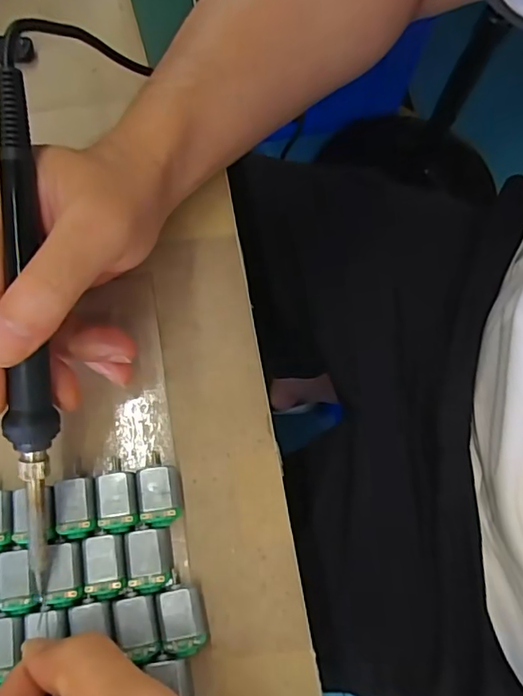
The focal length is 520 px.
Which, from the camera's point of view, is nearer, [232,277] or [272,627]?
[272,627]

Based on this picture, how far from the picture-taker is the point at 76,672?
0.576 feet

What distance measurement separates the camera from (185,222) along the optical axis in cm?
29.6

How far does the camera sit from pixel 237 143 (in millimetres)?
281

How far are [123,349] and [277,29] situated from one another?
17.9 centimetres

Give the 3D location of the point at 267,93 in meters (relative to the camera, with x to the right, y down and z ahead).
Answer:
(0.001, -0.133, 0.277)

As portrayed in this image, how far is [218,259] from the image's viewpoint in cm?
29.2

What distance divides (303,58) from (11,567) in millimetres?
297

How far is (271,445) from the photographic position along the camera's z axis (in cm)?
26.3

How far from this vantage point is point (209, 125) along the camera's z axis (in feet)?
0.82

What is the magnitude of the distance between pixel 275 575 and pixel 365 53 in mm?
296

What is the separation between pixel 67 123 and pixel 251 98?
0.13 metres

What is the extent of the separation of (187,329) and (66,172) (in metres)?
0.10

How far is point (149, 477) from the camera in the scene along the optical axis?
240mm

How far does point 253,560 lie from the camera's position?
0.809 ft

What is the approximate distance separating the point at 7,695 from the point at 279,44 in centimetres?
31.4

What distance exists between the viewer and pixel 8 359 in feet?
0.59

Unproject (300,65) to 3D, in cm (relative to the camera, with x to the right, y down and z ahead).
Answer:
(1.9, -15.4, 29.2)

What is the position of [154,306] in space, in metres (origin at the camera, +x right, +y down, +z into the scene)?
(-0.059, -0.022, 0.278)
